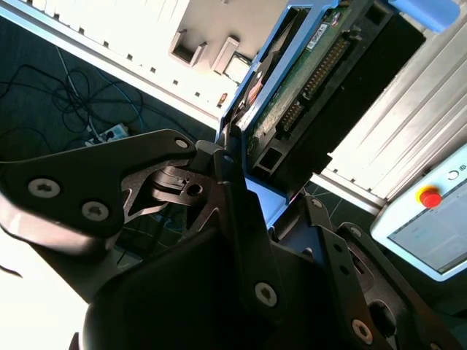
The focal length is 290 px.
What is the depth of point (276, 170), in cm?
13.3
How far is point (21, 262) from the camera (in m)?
0.065
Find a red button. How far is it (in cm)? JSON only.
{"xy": [430, 198], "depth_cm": 47.4}
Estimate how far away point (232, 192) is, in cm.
9.6
